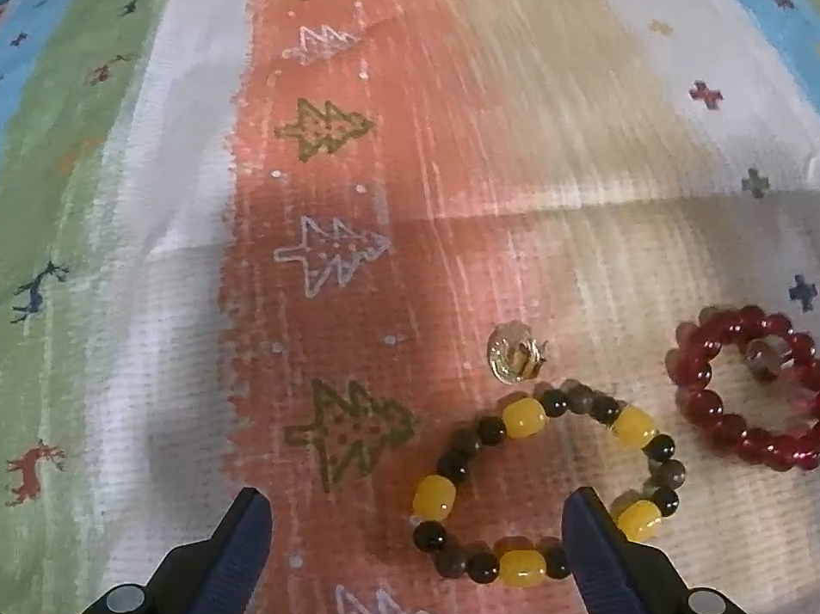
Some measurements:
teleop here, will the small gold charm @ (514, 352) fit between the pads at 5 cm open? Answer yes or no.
Yes

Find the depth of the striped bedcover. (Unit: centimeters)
19.8 cm

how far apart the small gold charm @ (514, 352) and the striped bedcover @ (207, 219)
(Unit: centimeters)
13.2 cm

